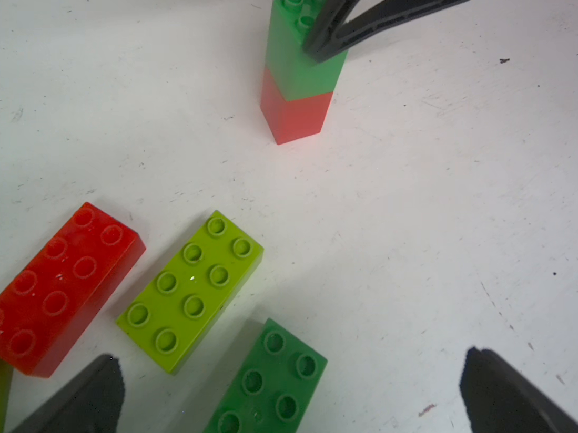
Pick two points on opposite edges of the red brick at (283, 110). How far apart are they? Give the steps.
Physical size ≈ 4.2 cm
Opposite edges: (260, 102), (322, 124)
Apparent size = √((322 - 260)² + (124 - 102)²) = 66 px
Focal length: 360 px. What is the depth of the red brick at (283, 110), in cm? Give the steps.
Distance = focal length · physical size / apparent size = 360 · 4.2 / 66 = 22.9 cm
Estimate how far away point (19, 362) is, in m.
0.138
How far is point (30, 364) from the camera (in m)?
0.138
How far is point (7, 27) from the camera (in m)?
0.242
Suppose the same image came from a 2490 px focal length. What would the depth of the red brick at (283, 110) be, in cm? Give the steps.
Distance = focal length · physical size / apparent size = 2490 · 4.2 / 66 = 158.5 cm
